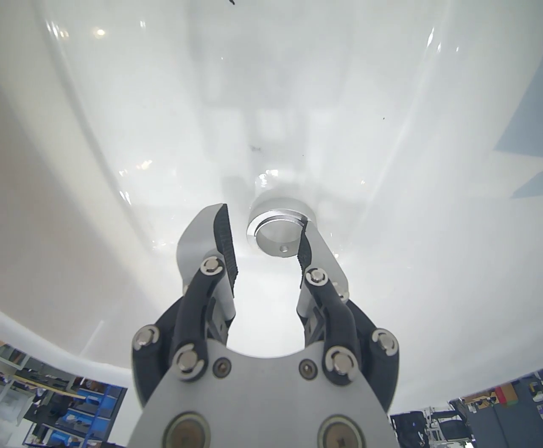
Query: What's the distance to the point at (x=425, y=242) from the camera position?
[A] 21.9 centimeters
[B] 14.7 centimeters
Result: B
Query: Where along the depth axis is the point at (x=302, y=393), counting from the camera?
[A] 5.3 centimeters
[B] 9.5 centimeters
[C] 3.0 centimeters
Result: A
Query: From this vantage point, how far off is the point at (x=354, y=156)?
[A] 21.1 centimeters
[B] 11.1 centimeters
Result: B
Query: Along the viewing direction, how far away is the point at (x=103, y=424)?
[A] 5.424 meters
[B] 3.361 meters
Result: B
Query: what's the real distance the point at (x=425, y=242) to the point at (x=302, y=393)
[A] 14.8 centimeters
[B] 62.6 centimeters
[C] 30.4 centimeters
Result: A
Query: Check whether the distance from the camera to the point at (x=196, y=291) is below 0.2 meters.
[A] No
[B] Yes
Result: B
